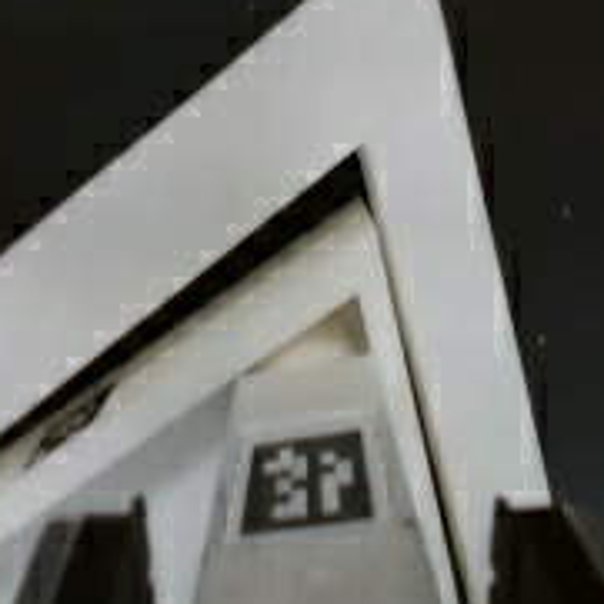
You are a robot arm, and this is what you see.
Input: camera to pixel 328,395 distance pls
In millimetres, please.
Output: Approximately 110 mm
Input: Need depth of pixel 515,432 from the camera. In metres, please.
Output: Approximately 0.119 m
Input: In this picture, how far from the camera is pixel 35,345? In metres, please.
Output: Approximately 0.118 m
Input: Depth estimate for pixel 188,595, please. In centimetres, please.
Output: Approximately 15.3 cm
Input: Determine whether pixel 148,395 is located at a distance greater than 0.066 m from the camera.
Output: Yes
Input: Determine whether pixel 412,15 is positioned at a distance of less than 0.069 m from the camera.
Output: No
